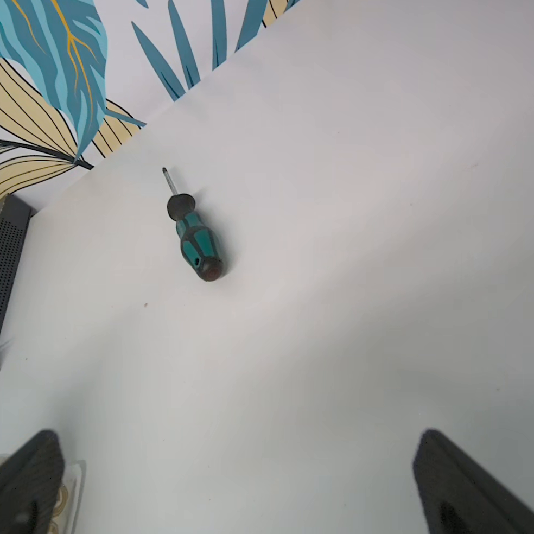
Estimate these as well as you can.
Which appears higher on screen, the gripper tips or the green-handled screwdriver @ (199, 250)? The green-handled screwdriver @ (199, 250) is higher in the image.
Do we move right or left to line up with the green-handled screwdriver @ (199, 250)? The green-handled screwdriver @ (199, 250)? left.
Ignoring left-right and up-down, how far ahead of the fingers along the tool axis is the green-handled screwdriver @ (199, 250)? Close to 17.9 cm.
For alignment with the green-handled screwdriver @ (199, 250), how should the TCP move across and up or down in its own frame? Move 2.9 cm left and 4.1 cm down.
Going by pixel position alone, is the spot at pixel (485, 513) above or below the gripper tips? In the picture, the spot at pixel (485, 513) is below the gripper tips.
